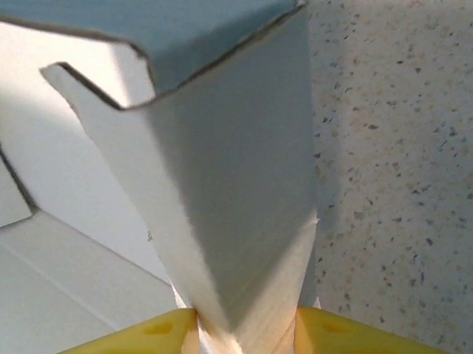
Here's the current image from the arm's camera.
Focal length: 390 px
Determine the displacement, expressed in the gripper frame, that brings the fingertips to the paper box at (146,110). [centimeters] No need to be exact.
1 cm to the left, 6 cm up and 2 cm back in the gripper frame.
